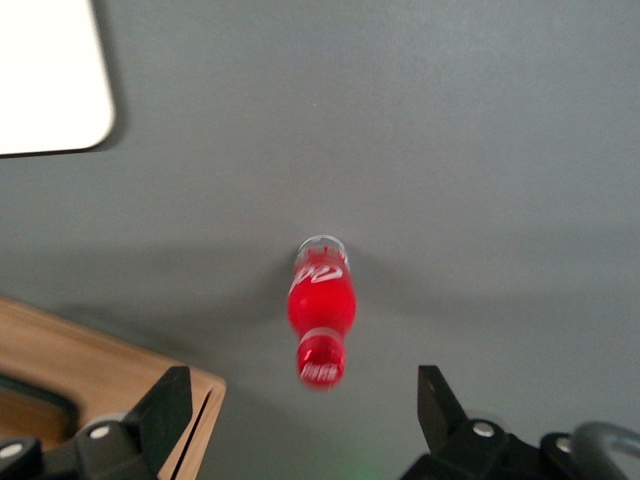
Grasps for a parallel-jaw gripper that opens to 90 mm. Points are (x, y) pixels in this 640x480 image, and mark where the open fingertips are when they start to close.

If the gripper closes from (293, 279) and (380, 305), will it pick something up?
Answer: No

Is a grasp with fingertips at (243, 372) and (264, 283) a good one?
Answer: No

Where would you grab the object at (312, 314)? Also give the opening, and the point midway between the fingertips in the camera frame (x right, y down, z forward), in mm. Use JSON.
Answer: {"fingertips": [[264, 363], [360, 302]], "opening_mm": 77, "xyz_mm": [-9, 61, 255]}

